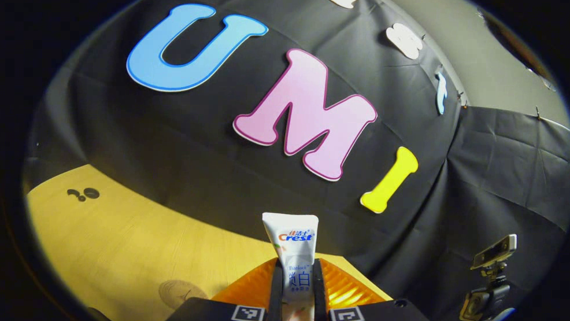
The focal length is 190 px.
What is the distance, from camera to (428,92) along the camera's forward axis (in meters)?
0.562

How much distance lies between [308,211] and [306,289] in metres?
0.491

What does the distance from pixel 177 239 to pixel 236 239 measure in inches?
8.19

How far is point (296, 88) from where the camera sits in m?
0.446

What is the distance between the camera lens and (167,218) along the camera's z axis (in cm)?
43.9

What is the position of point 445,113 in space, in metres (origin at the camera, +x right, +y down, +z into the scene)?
(0.746, -0.289, 0.609)

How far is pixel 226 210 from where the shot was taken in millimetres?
515

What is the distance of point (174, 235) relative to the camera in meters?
0.390

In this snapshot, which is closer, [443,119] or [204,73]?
[204,73]

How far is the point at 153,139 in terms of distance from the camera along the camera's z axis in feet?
1.276

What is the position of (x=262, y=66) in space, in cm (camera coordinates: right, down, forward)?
(-6.0, -26.8, 40.7)

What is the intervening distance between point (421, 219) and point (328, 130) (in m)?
0.724

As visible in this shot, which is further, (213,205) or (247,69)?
(213,205)

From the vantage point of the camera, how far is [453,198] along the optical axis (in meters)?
0.613

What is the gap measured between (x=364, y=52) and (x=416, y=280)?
3.962ft

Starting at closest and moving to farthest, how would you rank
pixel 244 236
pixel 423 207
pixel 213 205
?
pixel 213 205 < pixel 244 236 < pixel 423 207

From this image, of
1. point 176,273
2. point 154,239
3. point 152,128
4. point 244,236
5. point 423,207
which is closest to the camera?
point 176,273

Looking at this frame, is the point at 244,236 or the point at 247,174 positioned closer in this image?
the point at 247,174

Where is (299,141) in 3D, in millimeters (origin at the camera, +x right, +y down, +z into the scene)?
(37, -58, 490)

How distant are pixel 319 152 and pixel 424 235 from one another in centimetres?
76.5

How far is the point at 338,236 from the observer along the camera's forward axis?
657mm

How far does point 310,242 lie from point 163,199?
0.519m

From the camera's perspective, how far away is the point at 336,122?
0.505 m
